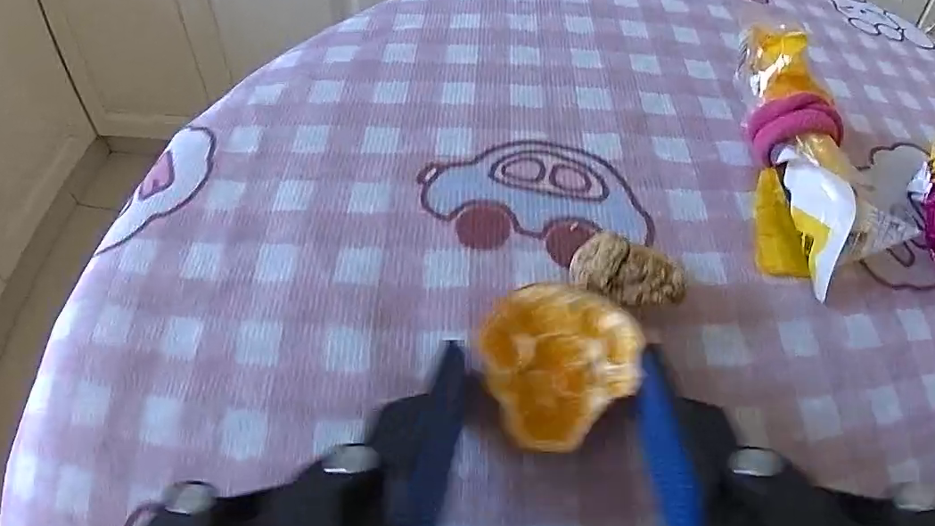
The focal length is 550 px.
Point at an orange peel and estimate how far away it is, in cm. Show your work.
Pixel: (558, 377)
Opposite edges: (499, 409), (613, 302)
Size in the image = √((613 − 499)² + (409 − 302)²) = 156 px
Real size ≈ 3.6 cm
Depth = focal length × real size ÷ size in the image = 550 × 3.6 ÷ 156 = 12.7 cm
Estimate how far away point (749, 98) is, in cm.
20.7
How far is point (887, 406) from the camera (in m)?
0.129
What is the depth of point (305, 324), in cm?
12.8
